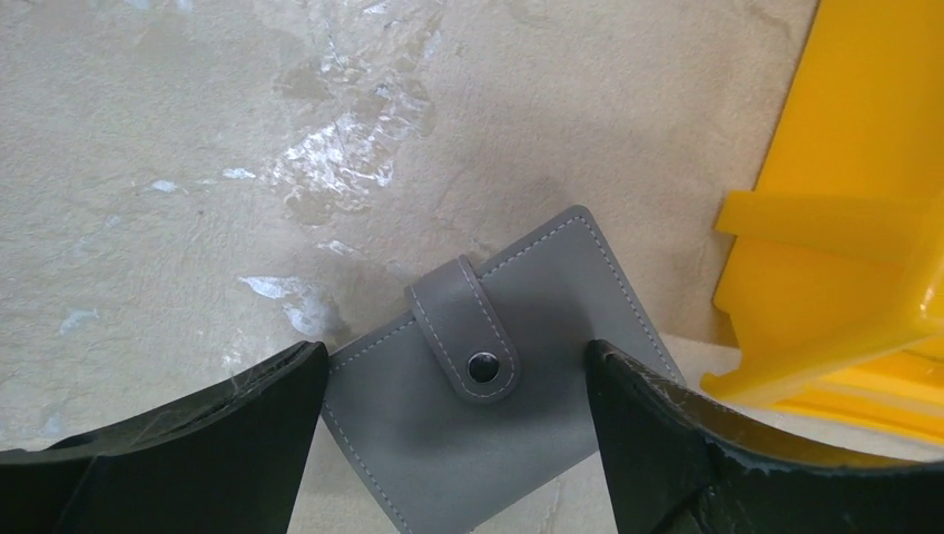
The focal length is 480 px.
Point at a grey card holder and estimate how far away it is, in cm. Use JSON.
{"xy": [456, 412], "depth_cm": 15.8}
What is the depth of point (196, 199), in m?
0.146
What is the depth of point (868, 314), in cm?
9.9
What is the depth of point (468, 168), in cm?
15.3
